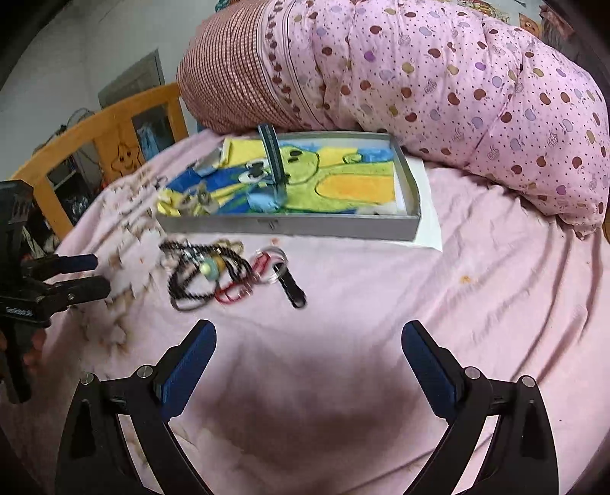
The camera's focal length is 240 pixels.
<question>How far away does the pink bedsheet at pixel 458,304 sit from the point where this was shot?
(A) 6.9in
(B) 1.6in
(C) 3.3in</question>
<answer>(A)</answer>
<question>Is it the point at 215,419 or the point at 397,254 that's closer to the camera?
(A) the point at 215,419
(B) the point at 397,254</question>
<answer>(A)</answer>
<question>Tell me how far into the scene the point at 315,339 sits, measured from the camera.
(A) 6.9in
(B) 2.4in
(C) 4.1in</question>
<answer>(A)</answer>
<question>Give the depth of the point at 234,191 relative to the camera.
(A) 13.7in
(B) 9.6in</question>
<answer>(A)</answer>
